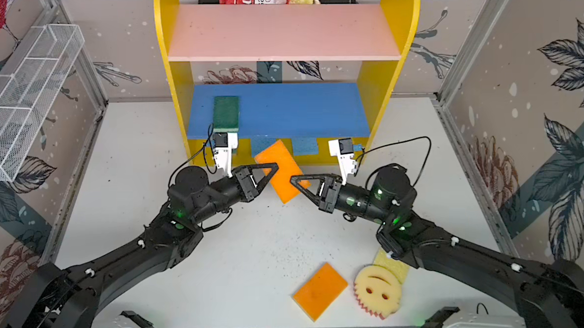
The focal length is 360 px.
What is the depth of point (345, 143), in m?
0.706
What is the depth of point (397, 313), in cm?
79.5
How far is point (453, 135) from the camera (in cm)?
117.7
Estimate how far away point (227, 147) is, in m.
0.710
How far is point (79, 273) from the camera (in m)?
0.469
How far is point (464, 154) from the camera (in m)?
1.144
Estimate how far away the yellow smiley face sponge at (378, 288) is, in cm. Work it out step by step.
Physical span ~ 10.7 cm
Endpoints: (361, 305), (394, 272)
Span in pixels = sqrt((394 - 361)**2 + (305 - 272)**2) = 47 px
Distance from the camera = focal length * physical span / span in pixels = 360 * 10.7 / 47 = 82.0 cm
